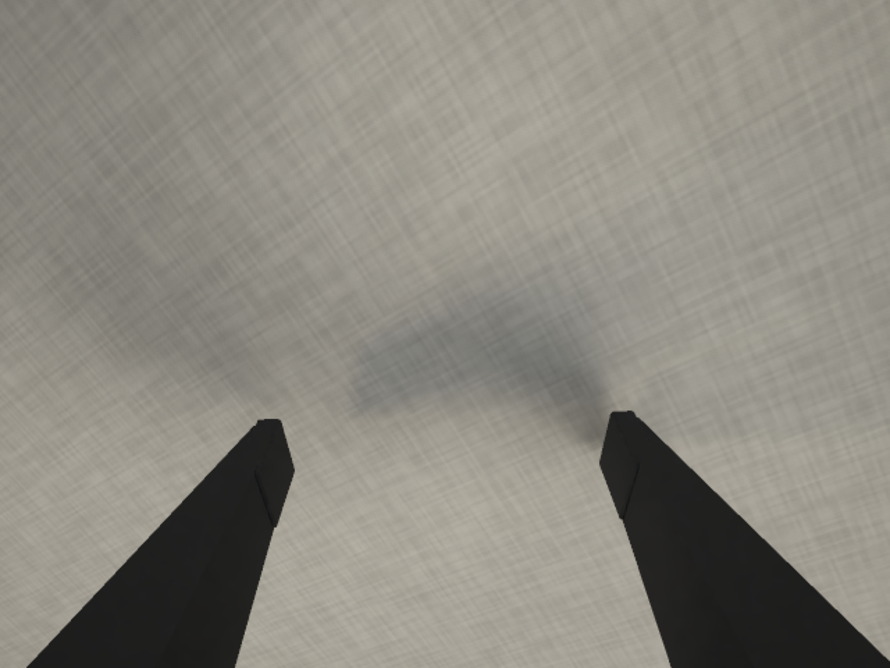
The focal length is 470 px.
- the spot at pixel [782, 366] depth estimate: 125 mm
- fingertips → the spot at pixel [225, 319]: 76 mm
- forward end effector travel left to the spot at pixel [345, 32]: 39 mm
- TCP lateral offset to the spot at pixel [345, 32]: left: 24 mm
- required lateral move for the spot at pixel [782, 366]: right
